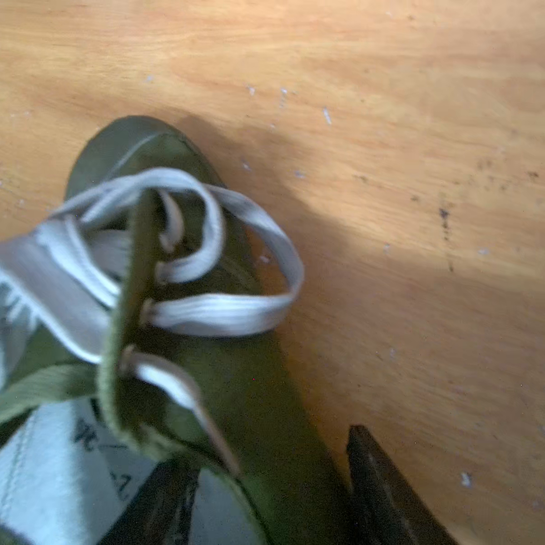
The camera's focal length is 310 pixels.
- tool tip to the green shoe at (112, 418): 0.046m
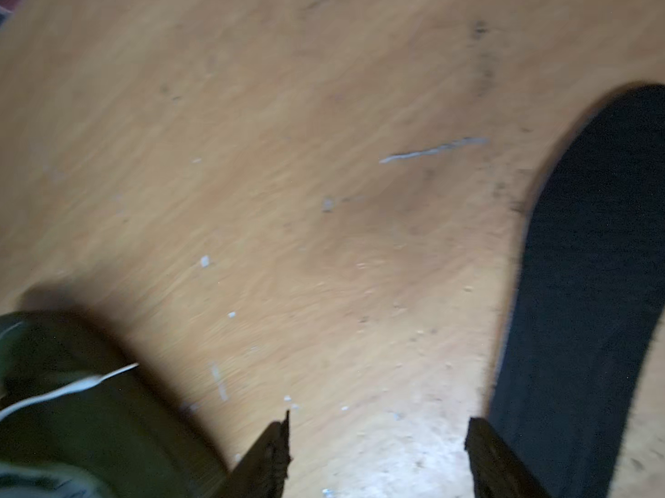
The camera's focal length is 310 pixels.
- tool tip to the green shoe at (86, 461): 0.215m
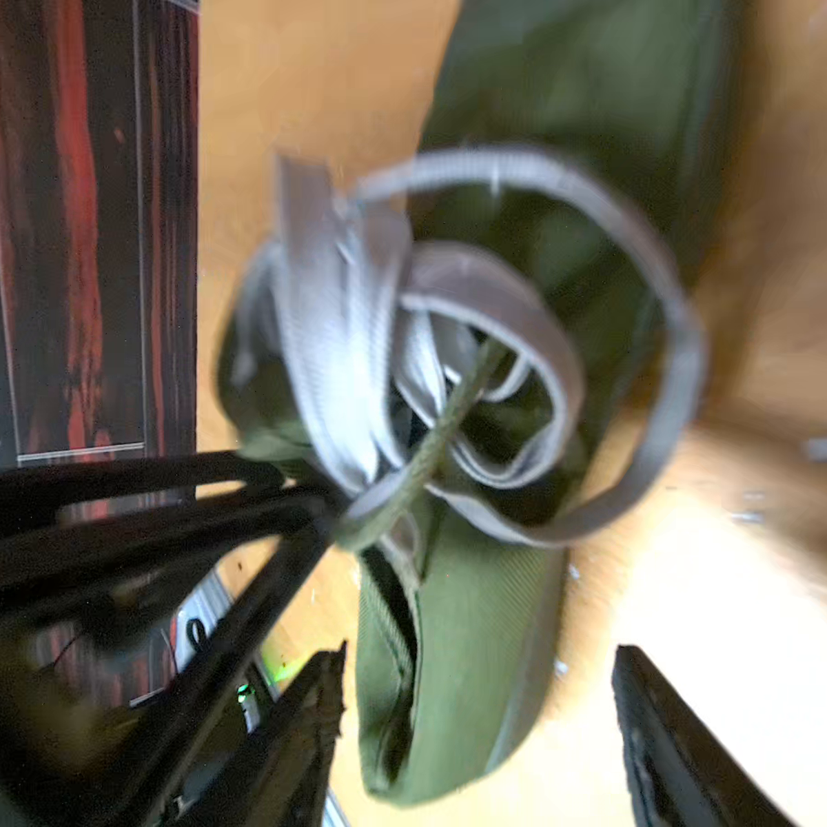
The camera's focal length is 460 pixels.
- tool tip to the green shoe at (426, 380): 0.057m
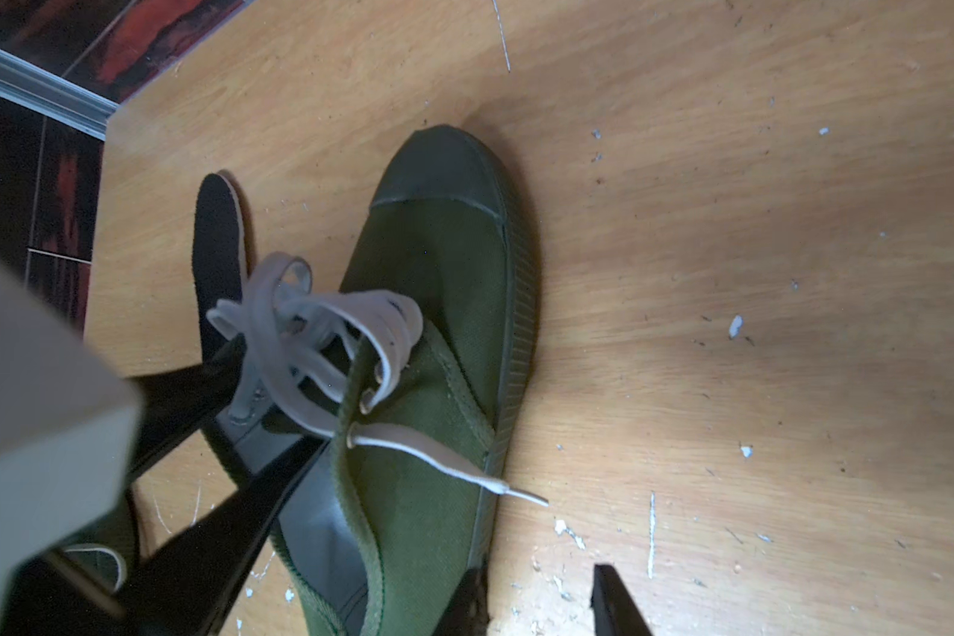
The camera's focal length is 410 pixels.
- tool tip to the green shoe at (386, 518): 0.094m
